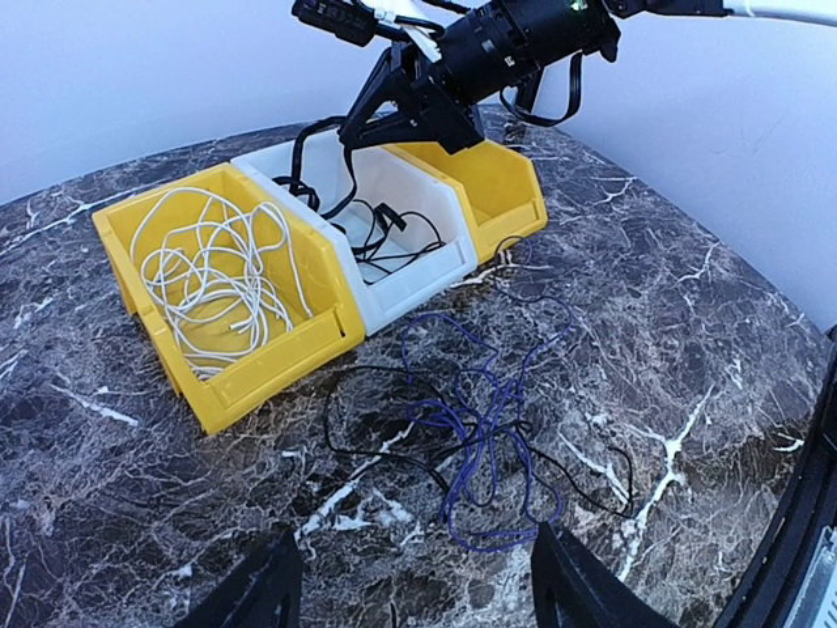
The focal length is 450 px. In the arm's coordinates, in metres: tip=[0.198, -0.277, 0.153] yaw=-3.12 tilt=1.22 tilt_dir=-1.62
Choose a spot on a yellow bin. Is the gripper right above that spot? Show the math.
Yellow bin: pixel (249, 382)
Going straight down, the gripper lands at: (367, 621)
Offset right in the picture: about -0.075 m
Offset up in the picture: about 0.118 m
Picture right, in the arm's axes = (cos(yaw), sin(yaw)) = (cos(-3.12), sin(-3.12)) = (-1.000, -0.022)
Picture up, in the arm's axes = (-sin(yaw), cos(yaw)) = (0.022, -1.000)
Move = offset right * picture right + offset up * picture up = -0.075 * (-1.000, -0.022) + 0.118 * (0.022, -1.000) = (0.078, -0.116) m
Target = tip + move = (0.198, -0.277) + (0.078, -0.116) = (0.276, -0.393) m
Distance to move = sqrt(0.078^2 + (-0.116)^2) = 0.140 m
Lined up (within 0.02 m)? 0.140 >= 0.02, so no
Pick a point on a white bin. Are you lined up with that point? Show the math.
White bin: pixel (387, 179)
Going straight down, the gripper lands at: (367, 621)
Offset right in the picture: about -0.005 m (measured in the arm's xy plane; from this camera angle, the point appears right of the landing spot)
Offset up in the picture: about 0.321 m
Picture right, in the arm's axes = (cos(yaw), sin(yaw)) = (cos(-3.12), sin(-3.12)) = (-1.000, -0.022)
Picture up, in the arm's axes = (-sin(yaw), cos(yaw)) = (0.022, -1.000)
Move = offset right * picture right + offset up * picture up = -0.005 * (-1.000, -0.022) + 0.321 * (0.022, -1.000) = (0.012, -0.321) m
Target = tip + move = (0.198, -0.277) + (0.012, -0.321) = (0.210, -0.598) m
Distance to move = sqrt(0.012^2 + (-0.321)^2) = 0.321 m
Lined up (within 0.02 m)? 0.321 >= 0.02, so no
